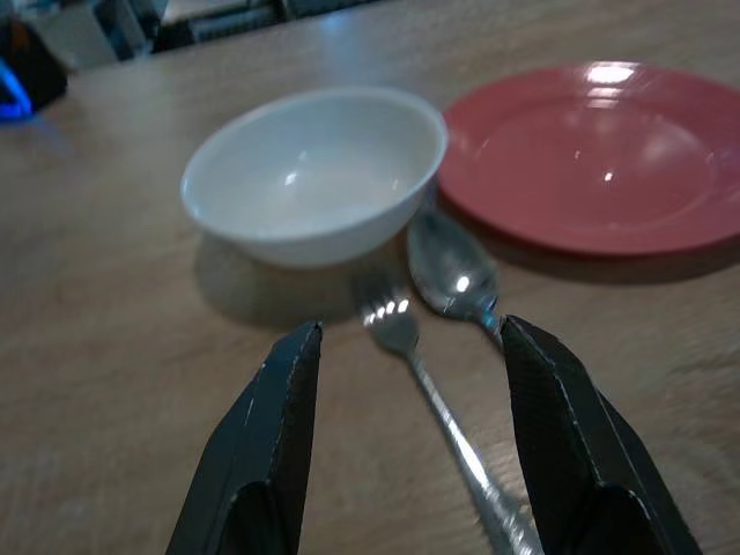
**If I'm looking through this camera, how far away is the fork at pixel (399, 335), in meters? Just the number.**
0.228

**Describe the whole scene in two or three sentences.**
A white bowl, a pinkish-red plate, a metal fork and a metal spoon are on a wood-grain table. Two dark gripper fingers reach in from the bottom of the view. A dark object with a blue glow is at the top left.

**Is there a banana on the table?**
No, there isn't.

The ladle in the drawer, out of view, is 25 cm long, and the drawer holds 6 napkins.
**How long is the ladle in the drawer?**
25 cm

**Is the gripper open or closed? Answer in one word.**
Open

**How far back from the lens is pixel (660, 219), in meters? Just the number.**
0.255

